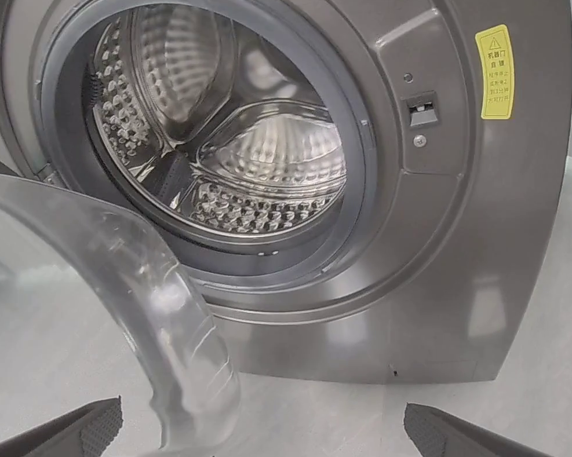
(1) Estimate depth: pixel (x=346, y=439).
Solution: About 43.6 centimeters.
(2) What distance separates pixel (x=302, y=128) from the camera?
Solution: About 50.8 centimeters.
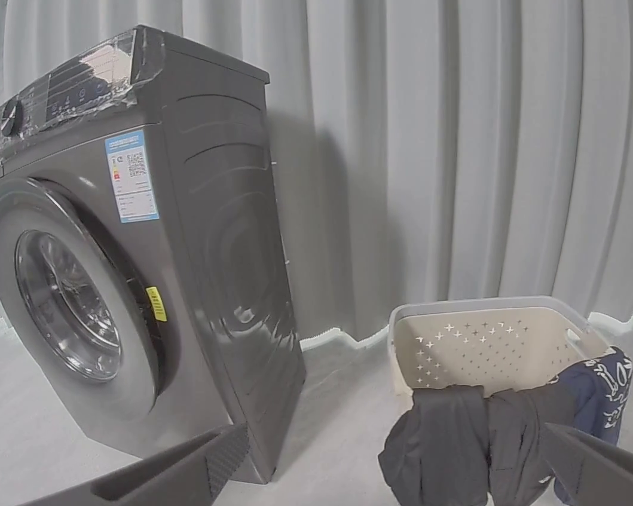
(3) Estimate depth: the clothes at (x=483, y=447).
Solution: About 33.8 centimeters.
(4) What distance separates the basket at (x=495, y=344) from the camera?
Solution: About 58.7 centimeters.
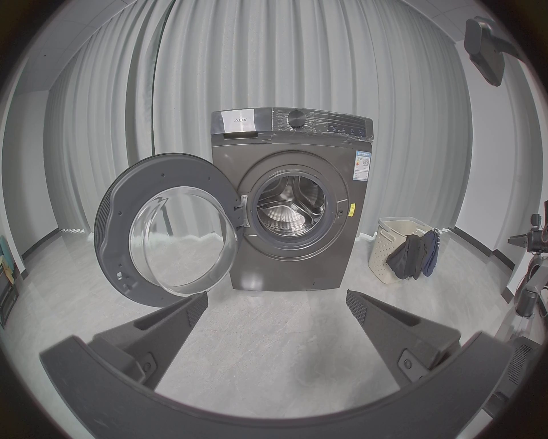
(5) Estimate depth: the machine at (x=292, y=200).
Solution: About 85.6 centimeters.
(6) What distance separates pixel (x=285, y=314) from the camera?
Solution: About 63.1 centimeters.
